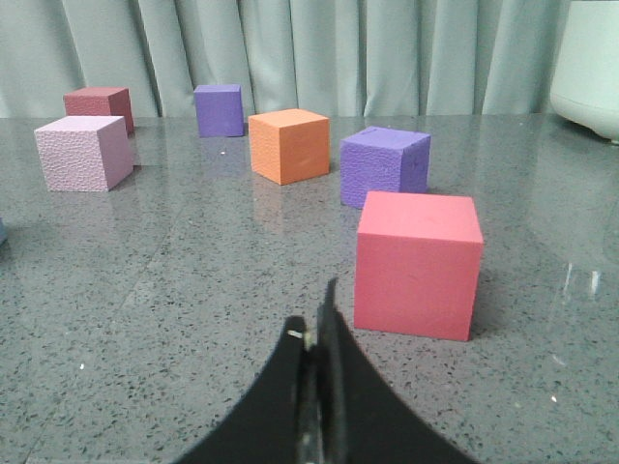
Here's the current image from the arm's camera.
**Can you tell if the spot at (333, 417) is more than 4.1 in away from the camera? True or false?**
False

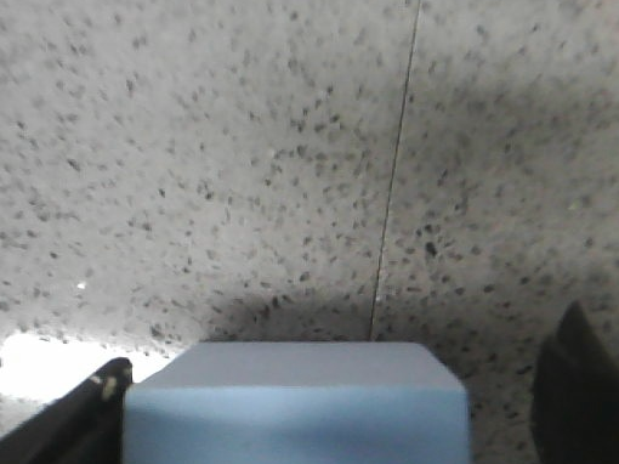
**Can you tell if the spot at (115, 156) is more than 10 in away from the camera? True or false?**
False

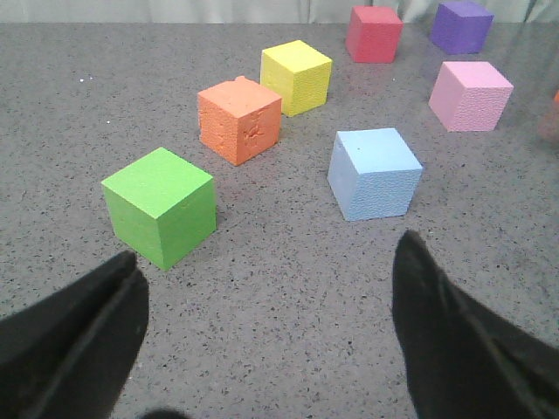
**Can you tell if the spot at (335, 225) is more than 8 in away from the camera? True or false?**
True

